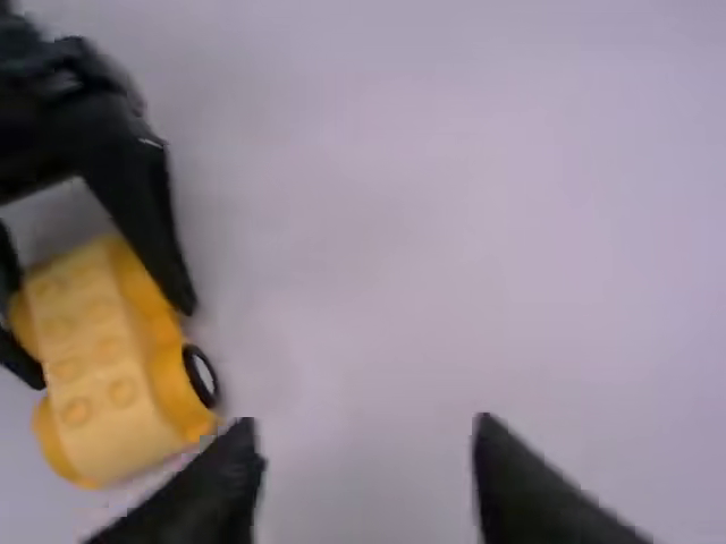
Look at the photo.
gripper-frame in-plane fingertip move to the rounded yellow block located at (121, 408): Left by 8.4 centimetres, down by 3.4 centimetres
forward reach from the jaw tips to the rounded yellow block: 4.6 centimetres
